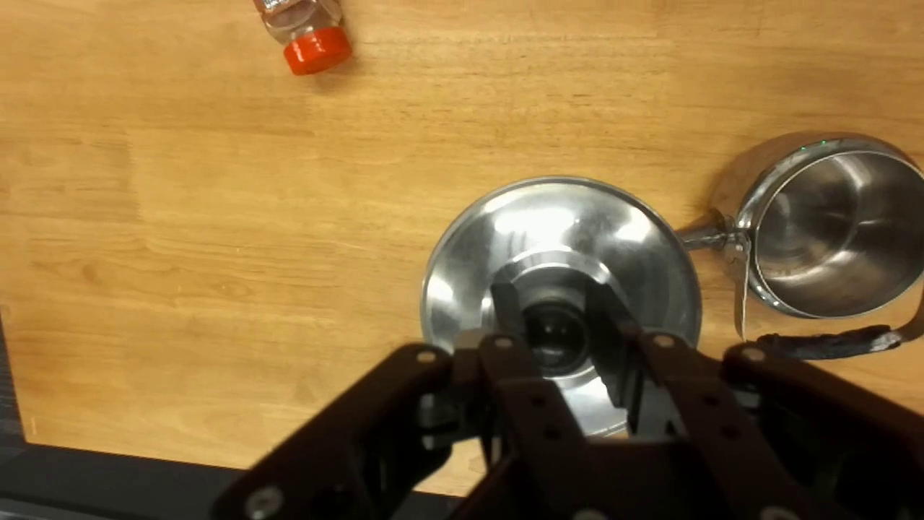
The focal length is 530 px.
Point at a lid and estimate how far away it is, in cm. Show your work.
Pixel: (556, 232)
Edge pixels: (428, 265), (690, 260)
Size in pixels = sqrt((690 - 428)^2 + (265 - 260)^2) = 262 px
Real size: about 8.6 cm
Depth = focal length * real size / size in pixels = 530 * 8.6 / 262 = 17.4 cm
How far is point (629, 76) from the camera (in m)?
0.359
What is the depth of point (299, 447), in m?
0.090
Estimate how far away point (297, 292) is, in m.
0.437
